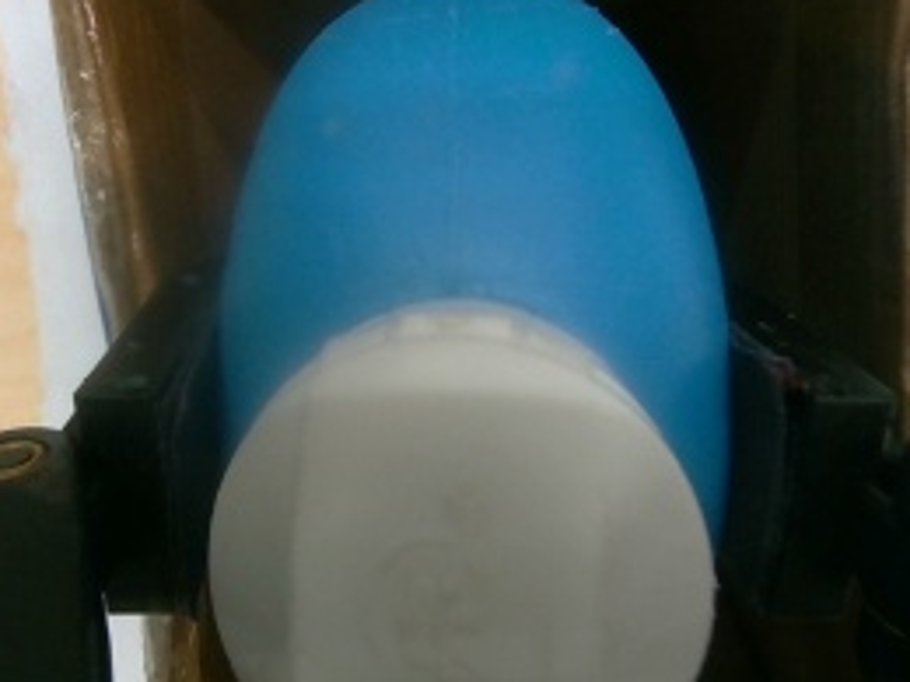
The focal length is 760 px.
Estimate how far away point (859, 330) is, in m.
0.075
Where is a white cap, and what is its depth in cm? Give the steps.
Pixel: (460, 526)
Edges: (218, 493), (691, 493)
Apparent size = 691 - 218 = 473 px
Physical size ≈ 3.7 cm
Depth = focal length · physical size / apparent size = 760 · 3.7 / 473 = 5.9 cm
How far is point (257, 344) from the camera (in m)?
0.077
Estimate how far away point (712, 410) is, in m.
0.077
